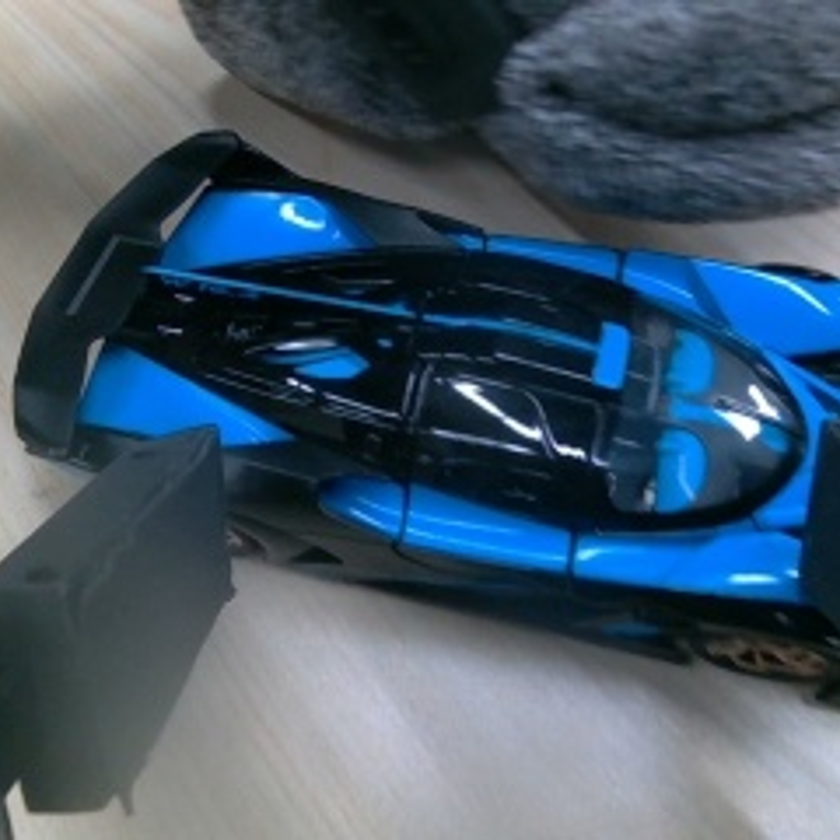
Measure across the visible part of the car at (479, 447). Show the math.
True size: about 6.2 cm
Edges: (441, 599), (533, 240)
Apparent size = sqrt((533 - 441)^2 + (599 - 240)^2) = 371 px
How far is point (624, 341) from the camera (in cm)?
11.1
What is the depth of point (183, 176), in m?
0.131
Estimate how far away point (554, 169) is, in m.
0.135
